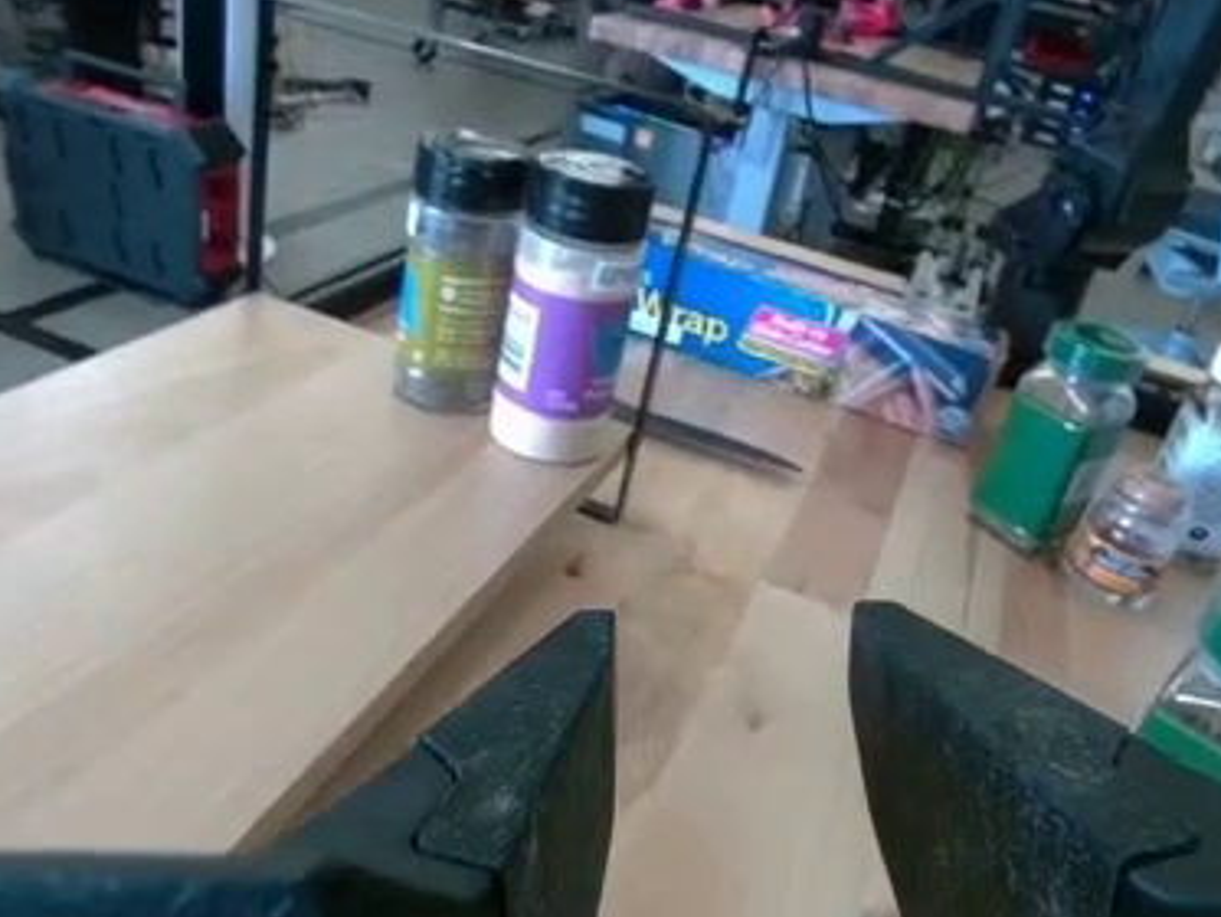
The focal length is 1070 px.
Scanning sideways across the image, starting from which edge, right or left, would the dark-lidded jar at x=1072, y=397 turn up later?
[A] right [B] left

[B]

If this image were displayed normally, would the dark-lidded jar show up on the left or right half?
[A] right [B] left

[A]

